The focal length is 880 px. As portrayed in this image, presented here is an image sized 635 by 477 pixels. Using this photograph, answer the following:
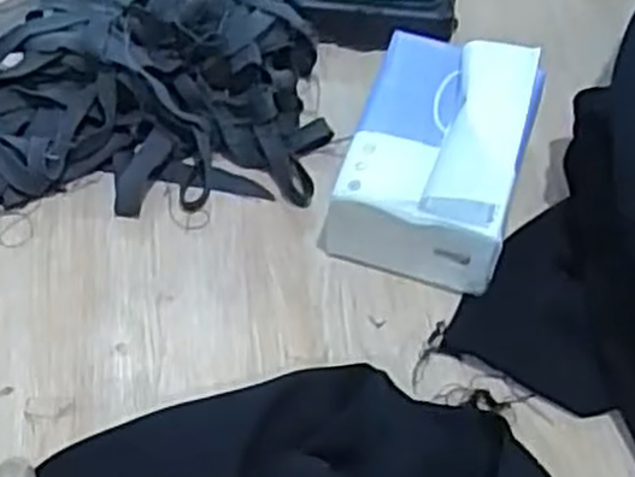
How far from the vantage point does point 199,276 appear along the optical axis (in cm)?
47.2

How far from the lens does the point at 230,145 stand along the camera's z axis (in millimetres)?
512

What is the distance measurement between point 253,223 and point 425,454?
16.9cm

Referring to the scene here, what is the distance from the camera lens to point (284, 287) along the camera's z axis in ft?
1.550

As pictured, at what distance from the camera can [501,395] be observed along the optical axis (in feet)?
1.463

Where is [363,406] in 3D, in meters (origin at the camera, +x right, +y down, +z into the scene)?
(0.020, 0.078, 0.409)

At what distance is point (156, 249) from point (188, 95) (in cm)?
9.6

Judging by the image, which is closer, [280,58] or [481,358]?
[481,358]

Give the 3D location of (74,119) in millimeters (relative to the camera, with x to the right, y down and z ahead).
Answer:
(-139, -67, 496)

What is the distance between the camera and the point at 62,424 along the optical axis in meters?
0.420

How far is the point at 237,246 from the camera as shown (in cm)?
48.6

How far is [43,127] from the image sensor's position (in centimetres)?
50.0

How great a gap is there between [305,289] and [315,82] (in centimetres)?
14.5

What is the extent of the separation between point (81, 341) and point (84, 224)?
7.4cm

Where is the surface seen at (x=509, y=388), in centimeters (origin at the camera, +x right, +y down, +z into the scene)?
(9.4, 7.5, 44.9)

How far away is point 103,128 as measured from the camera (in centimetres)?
49.9

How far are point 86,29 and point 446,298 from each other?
252 mm

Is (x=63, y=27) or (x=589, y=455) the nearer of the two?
(x=589, y=455)

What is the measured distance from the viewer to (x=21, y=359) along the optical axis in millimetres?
435

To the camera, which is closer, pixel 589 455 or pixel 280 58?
pixel 589 455

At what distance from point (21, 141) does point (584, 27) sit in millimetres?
359
